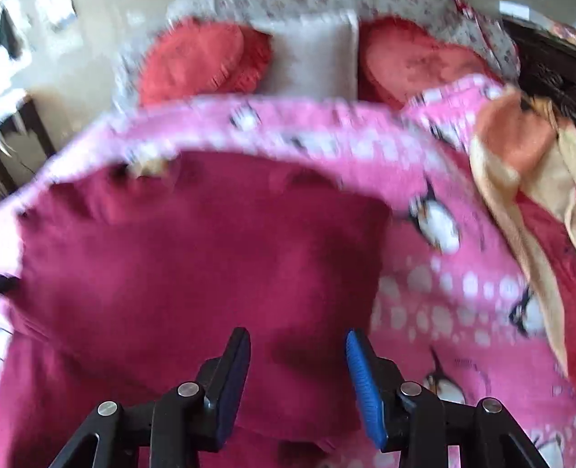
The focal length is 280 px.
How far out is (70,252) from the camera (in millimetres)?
199

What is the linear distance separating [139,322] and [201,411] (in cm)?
11.5

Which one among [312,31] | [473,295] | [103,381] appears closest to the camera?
[103,381]

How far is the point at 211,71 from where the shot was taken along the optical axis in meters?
0.53

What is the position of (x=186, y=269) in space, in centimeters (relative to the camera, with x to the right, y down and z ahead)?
(-6.4, 2.1, 16.7)

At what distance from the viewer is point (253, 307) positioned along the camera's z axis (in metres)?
0.14

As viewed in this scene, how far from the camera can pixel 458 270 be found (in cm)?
16.6

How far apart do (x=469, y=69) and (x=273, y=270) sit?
0.72 meters

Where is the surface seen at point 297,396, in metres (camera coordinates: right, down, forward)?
(0.004, 0.073, 0.111)

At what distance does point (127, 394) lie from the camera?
13.1 cm

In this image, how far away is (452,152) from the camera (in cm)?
28.4

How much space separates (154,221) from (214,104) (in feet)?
0.74

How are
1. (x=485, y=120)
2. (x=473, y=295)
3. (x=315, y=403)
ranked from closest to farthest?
(x=315, y=403) → (x=473, y=295) → (x=485, y=120)

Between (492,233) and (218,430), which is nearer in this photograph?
(218,430)

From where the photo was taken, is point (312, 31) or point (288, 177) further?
point (312, 31)

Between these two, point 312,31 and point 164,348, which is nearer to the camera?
point 164,348

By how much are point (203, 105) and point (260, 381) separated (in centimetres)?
35.4

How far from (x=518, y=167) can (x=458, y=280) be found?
0.549 feet

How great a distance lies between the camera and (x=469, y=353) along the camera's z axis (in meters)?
0.15

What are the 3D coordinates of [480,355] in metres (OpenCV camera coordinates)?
(0.137, 0.082, 0.150)

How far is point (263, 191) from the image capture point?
0.628 ft

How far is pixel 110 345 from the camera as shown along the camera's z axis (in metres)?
0.15

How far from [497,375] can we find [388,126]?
9.44 inches
